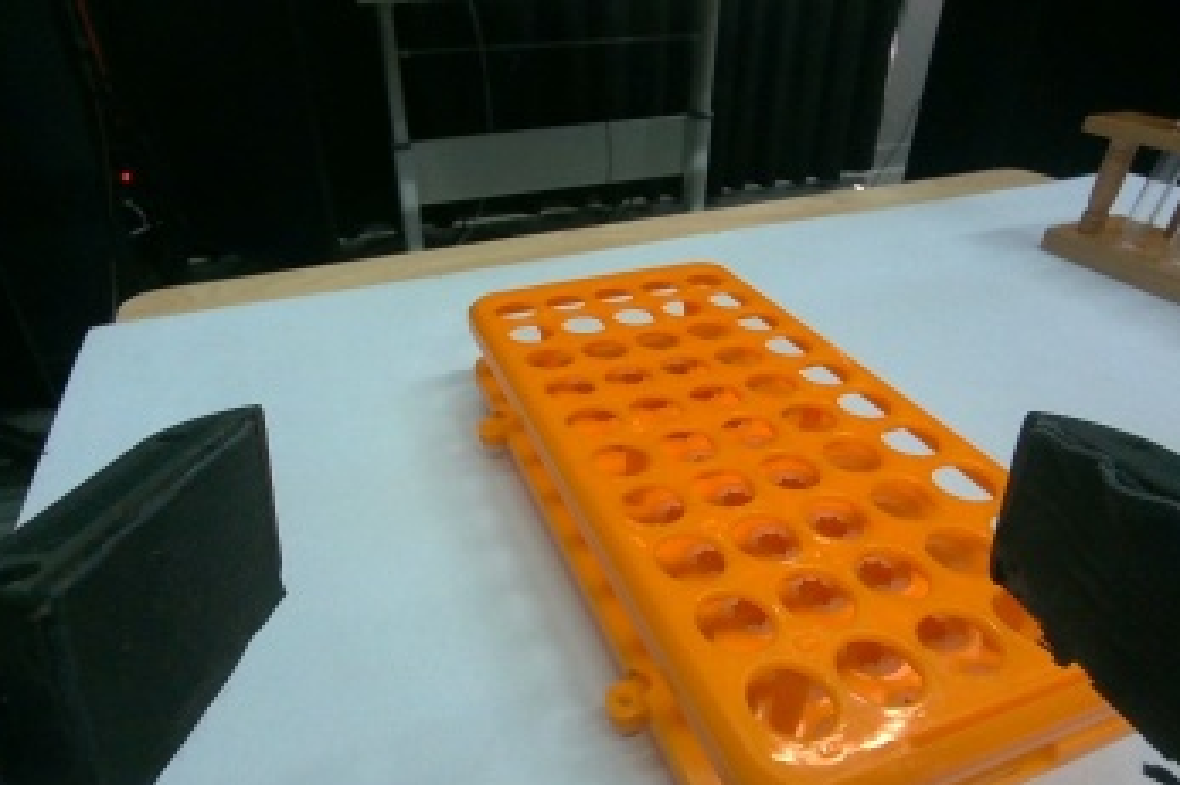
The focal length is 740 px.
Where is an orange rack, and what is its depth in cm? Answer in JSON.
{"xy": [773, 508], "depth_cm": 20.6}
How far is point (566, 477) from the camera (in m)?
0.22
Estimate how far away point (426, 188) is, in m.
1.78
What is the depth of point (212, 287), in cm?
51.1
